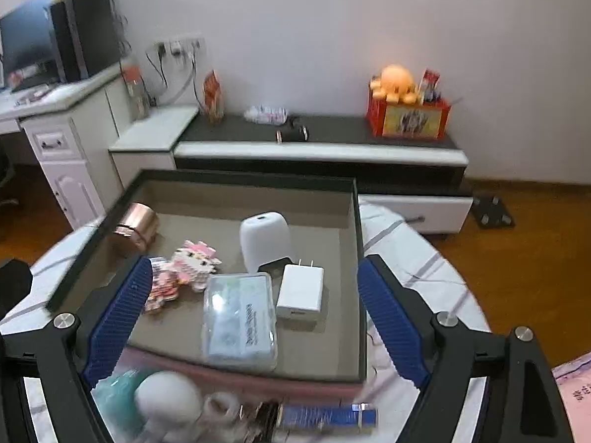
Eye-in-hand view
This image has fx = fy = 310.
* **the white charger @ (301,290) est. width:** 4 cm.
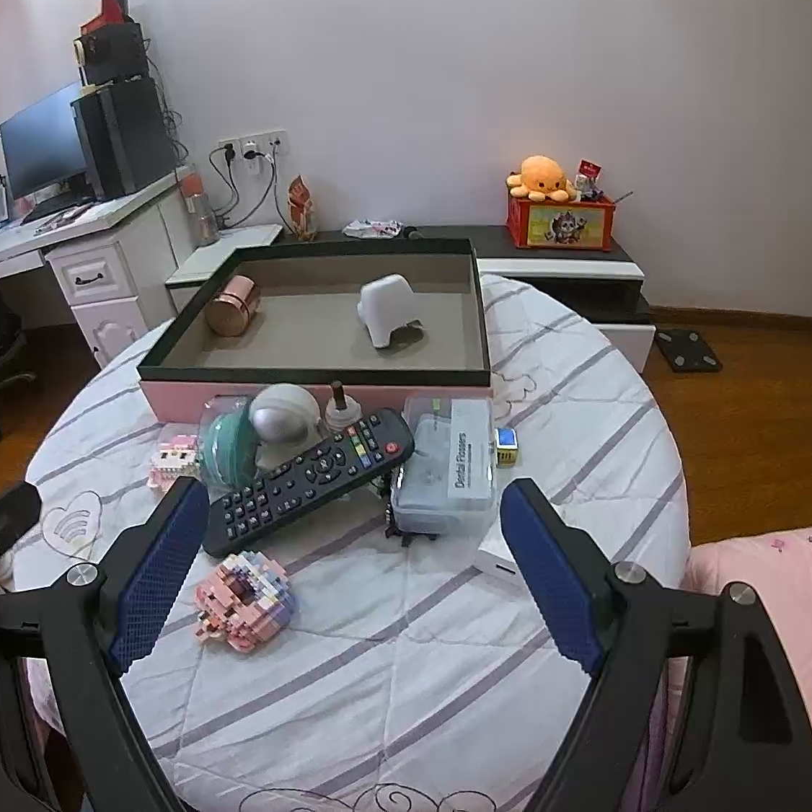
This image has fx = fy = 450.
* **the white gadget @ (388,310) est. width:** 5 cm.
